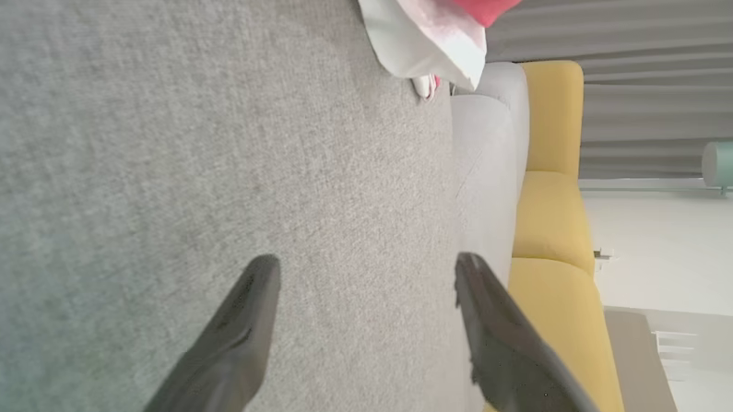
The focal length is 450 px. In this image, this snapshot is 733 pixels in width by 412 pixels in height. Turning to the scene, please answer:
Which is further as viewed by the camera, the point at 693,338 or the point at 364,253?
the point at 693,338

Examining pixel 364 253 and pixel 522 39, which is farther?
pixel 522 39

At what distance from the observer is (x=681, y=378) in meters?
1.839

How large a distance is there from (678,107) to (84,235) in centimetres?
395.6

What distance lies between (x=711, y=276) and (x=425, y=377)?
7.845ft

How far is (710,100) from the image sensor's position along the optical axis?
3155 millimetres

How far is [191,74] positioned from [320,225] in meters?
0.068

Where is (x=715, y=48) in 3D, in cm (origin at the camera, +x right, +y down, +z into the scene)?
(236.4, -106.9, 304.4)

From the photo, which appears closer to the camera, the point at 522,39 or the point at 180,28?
the point at 180,28

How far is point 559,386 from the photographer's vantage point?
69 mm

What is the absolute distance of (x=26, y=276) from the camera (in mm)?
79

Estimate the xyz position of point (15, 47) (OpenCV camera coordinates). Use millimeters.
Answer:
(-60, -27, 76)

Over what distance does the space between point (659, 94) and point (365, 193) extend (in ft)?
12.439

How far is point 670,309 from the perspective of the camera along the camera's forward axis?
1847 millimetres

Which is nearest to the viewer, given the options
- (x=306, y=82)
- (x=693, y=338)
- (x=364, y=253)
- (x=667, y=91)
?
(x=306, y=82)

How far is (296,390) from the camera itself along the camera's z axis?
0.149m

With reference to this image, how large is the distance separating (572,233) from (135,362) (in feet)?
6.580

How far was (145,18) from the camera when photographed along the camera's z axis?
0.318 feet

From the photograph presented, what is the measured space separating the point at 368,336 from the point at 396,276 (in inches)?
1.59

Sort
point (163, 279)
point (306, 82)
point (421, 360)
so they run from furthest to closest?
point (421, 360) → point (306, 82) → point (163, 279)

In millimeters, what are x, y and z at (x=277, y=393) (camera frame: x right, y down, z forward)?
(-28, 60, 141)

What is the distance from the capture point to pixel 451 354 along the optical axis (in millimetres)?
349

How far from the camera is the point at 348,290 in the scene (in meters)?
0.179
